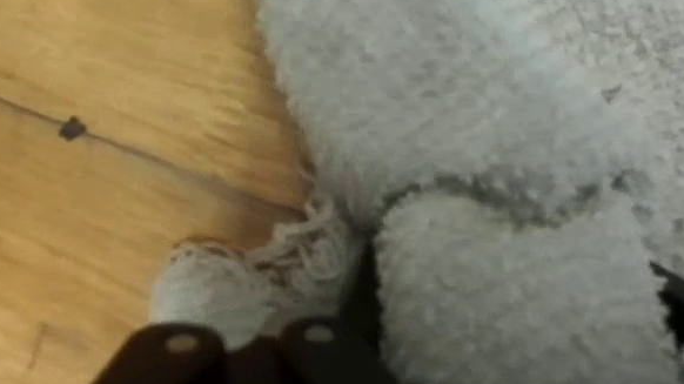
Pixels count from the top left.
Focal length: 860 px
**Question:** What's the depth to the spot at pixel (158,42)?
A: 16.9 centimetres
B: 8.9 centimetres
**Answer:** A: 16.9 centimetres

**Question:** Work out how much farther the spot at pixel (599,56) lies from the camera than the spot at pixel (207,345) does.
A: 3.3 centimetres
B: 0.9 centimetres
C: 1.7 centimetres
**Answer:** A: 3.3 centimetres

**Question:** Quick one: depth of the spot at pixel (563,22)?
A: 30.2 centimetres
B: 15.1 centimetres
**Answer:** B: 15.1 centimetres

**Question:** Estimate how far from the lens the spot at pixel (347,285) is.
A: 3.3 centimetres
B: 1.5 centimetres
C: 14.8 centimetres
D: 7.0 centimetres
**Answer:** C: 14.8 centimetres

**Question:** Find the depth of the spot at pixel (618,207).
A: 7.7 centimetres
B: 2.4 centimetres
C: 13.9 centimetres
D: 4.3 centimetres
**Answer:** C: 13.9 centimetres

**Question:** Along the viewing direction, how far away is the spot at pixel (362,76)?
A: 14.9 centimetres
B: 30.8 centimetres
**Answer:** A: 14.9 centimetres

